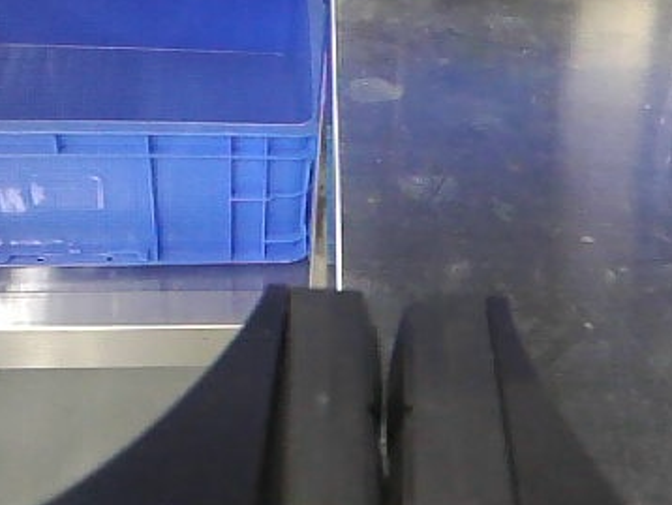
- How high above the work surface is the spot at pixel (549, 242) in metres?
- Its height is 0.000 meters.
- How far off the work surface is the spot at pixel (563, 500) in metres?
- It's 0.180 meters up.
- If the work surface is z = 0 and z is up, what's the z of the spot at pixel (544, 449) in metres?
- Its height is 0.176 meters.
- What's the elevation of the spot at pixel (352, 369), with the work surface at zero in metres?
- Its height is 0.167 meters.
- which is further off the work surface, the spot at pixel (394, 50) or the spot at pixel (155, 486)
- The spot at pixel (155, 486) is higher.
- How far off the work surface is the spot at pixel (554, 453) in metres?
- It's 0.176 meters up.
